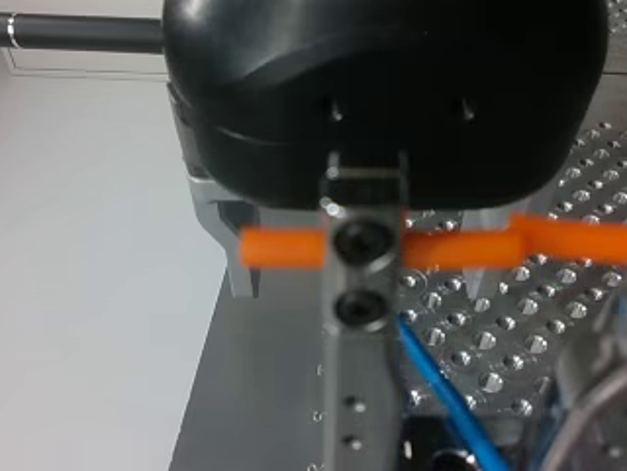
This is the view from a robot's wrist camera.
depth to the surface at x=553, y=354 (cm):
23.4
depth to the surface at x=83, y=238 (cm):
122.8
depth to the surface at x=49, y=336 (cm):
103.7
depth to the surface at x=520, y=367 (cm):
22.9
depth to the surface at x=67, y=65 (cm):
179.6
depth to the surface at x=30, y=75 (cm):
179.3
